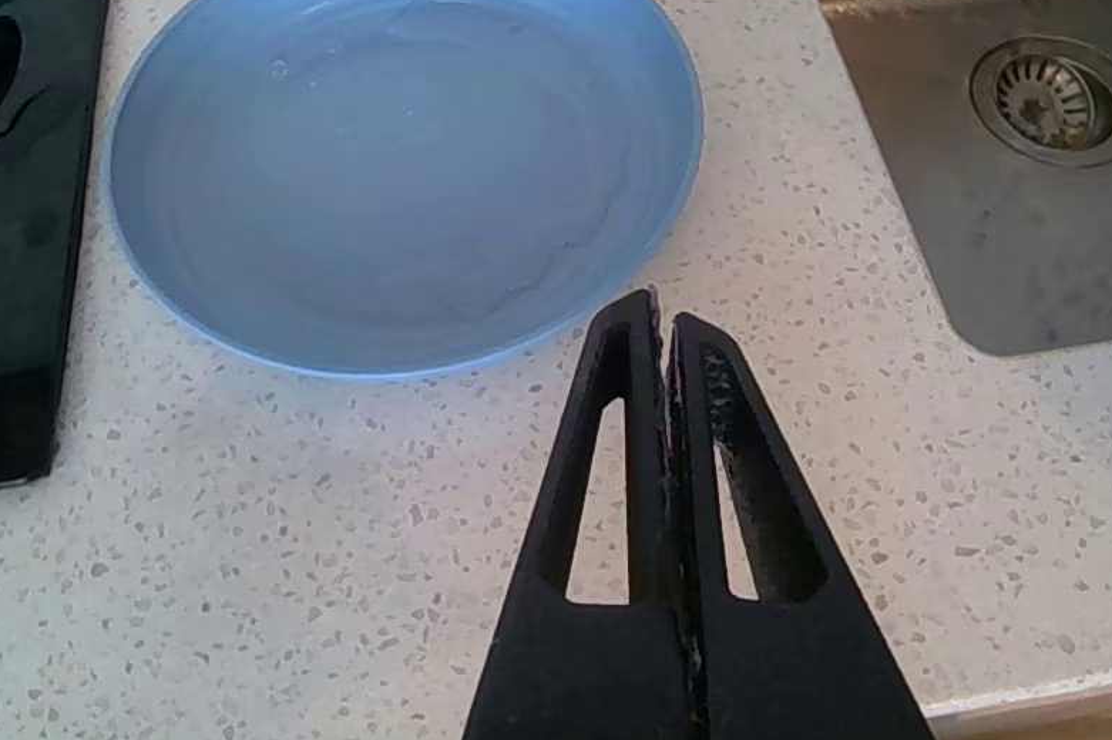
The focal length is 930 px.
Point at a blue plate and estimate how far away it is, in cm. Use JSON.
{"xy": [397, 141], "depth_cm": 36.0}
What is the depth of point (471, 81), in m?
0.371
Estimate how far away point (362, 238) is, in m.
0.338
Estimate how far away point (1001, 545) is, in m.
0.278
